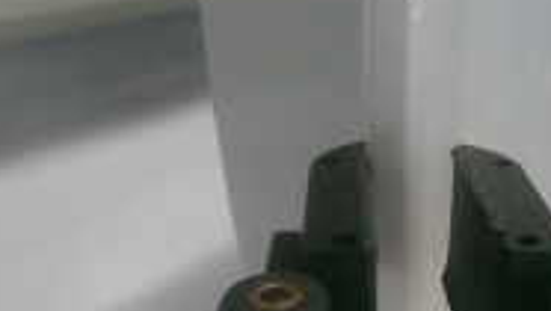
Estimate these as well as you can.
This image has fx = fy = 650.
depth from camera for pixel (392, 143)
(Unit: inches) Tell me briefly. Somewhere near 4.3 inches.
depth from camera for pixel (57, 37)
(Unit: inches) Tell me briefly. Somewhere near 10.4 inches.
depth from camera for pixel (128, 279)
(Unit: inches) Tell me briefly. Somewhere near 8.6 inches.
depth from camera for pixel (39, 191)
(Unit: inches) Tell me briefly. Somewhere near 8.8 inches.
depth from camera for pixel (1, 66)
(Unit: inches) Tell me briefly. Somewhere near 9.7 inches.
depth from camera for pixel (167, 84)
(Unit: inches) Tell me briefly. Somewhere near 10.7 inches.
